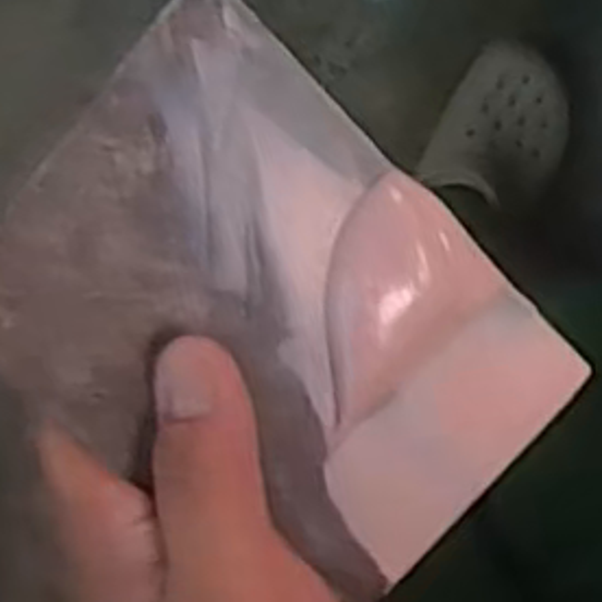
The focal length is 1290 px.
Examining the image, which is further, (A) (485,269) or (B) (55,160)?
(A) (485,269)

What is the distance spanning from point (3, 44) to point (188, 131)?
992 mm

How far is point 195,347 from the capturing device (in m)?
0.280

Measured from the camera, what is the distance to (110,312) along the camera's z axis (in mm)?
286

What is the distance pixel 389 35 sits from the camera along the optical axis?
47.22 inches

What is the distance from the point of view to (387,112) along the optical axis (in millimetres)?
1198

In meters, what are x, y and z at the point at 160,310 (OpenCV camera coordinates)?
(-0.032, 0.002, 0.291)

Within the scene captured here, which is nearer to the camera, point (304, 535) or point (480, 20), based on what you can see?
point (304, 535)

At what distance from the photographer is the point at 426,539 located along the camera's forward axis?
1.052 ft

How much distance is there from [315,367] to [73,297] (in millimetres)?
61

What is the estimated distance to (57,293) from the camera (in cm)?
27.9

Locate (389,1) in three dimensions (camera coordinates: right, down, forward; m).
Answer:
(0.083, -0.282, 1.195)

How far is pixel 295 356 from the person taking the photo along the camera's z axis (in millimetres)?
304

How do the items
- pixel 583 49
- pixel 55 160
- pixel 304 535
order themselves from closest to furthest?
pixel 55 160, pixel 304 535, pixel 583 49

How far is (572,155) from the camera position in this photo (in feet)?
3.862

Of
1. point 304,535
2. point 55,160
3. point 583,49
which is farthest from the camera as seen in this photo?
point 583,49

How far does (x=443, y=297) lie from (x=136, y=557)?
0.094 metres

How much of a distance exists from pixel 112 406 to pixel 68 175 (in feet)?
0.173

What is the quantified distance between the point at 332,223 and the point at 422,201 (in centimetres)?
2.2

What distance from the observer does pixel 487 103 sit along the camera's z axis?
1.187m

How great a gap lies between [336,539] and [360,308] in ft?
0.180

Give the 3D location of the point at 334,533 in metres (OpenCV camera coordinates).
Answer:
(0.008, 0.055, 0.312)

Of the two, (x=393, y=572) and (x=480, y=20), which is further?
(x=480, y=20)
